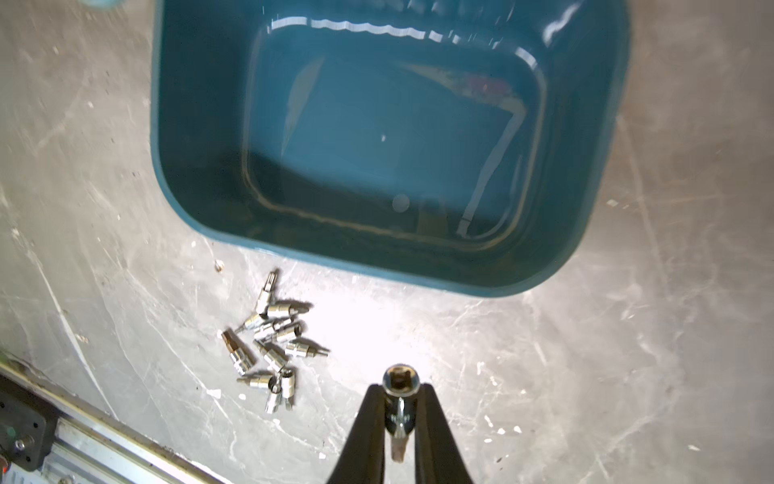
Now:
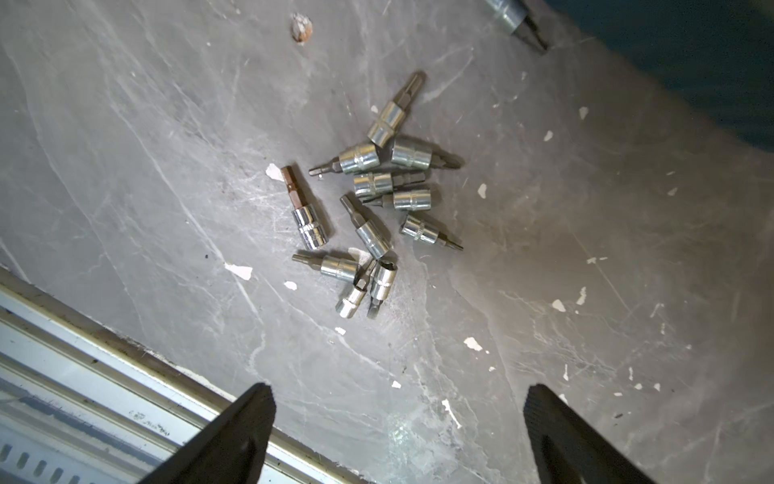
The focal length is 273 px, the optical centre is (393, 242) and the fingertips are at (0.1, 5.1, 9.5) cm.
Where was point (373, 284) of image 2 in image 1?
[281, 388]
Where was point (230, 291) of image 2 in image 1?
[212, 407]
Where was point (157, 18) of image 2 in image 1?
[161, 279]
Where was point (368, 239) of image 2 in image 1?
[270, 361]
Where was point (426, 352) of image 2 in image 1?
[333, 428]
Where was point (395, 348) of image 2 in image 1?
[313, 428]
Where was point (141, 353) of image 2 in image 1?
[172, 455]
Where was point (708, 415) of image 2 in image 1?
[579, 449]
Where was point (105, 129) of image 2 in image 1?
[146, 333]
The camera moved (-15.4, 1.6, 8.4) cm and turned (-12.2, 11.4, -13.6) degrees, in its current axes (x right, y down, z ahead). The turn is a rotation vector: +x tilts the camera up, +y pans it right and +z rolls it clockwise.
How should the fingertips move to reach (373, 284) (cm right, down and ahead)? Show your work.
Match in image 1: (281, 388)
Lens distortion: small
Corrected for the turn = (281, 388) rotated by (12.2, -11.4, 13.6) degrees = (197, 296)
Parallax in x = 197 - 373 = -176 px
Pixels from centre = 197 - 393 = -196 px
Depth = (focal length × move right - pixels from centre × move ahead) / parallax = (273 × (-15.4) - (-196) × 8.4) / (-176) = (-4204.2 - (-1646.4)) / (-176) = -2557.8 / (-176) = 14.5 cm
Right of the camera = (x - centre x) × depth / focal length = (373 - 393) × 14.5 / 273 = -1.1 cm
Down from the camera = (y - centre y) × depth / focal length = (284 - 242) × 14.5 / 273 = 2.2 cm
Offset = (right, down, depth) - fingertips = (-1.1, 2.2, 14.5) - (0.1, 5.1, 9.5) = (-1.2, -2.9, 5.0) cm
Would the fingertips close on that exact spot? no
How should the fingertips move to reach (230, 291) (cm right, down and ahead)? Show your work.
Match in image 1: (212, 407)
Lens distortion: small
Corrected for the turn = (212, 407) rotated by (12.2, -11.4, 13.6) degrees = (111, 302)
Parallax in x = 111 - 230 = -119 px
Pixels from centre = 111 - 393 = -282 px
Depth = (focal length × move right - pixels from centre × move ahead) / parallax = (273 × (-15.4) - (-282) × 8.4) / (-119) = (-4204.2 - (-2368.8)) / (-119) = -1835.4 / (-119) = 15.4 cm
Right of the camera ≈ -9.2 cm
Down from the camera ≈ 2.6 cm
Offset = (right, down, depth) - fingertips = (-9.2, 2.6, 15.4) - (0.1, 5.1, 9.5) = (-9.3, -2.5, 5.9) cm
Would the fingertips close on that exact spot? no
